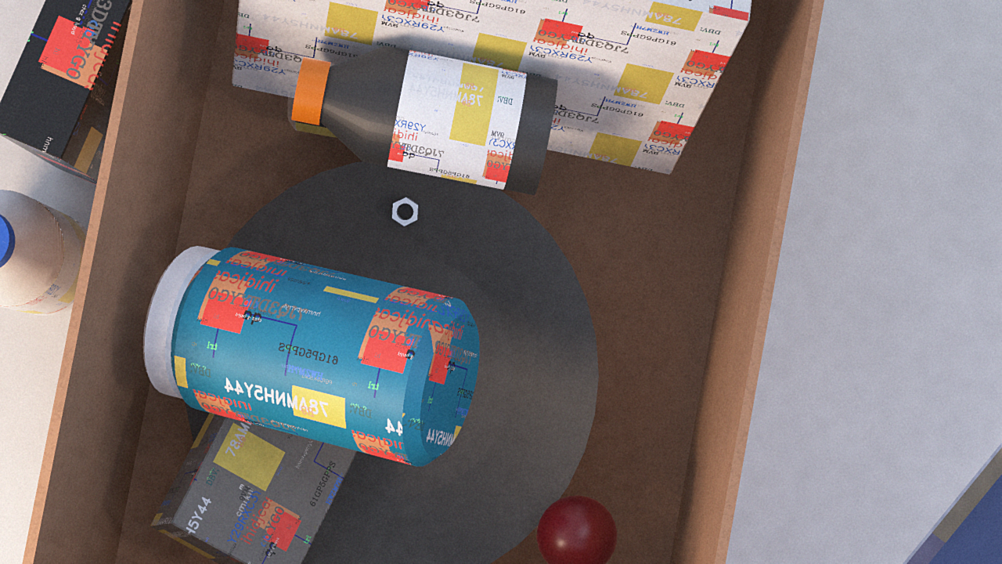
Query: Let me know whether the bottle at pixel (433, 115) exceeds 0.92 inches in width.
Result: Yep.
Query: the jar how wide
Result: ~3 inches.
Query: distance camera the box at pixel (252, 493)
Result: ~42 inches.
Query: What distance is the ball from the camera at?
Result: ~41 inches.
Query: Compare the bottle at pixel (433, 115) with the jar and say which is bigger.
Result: The jar.
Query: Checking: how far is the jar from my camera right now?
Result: ~39 inches.
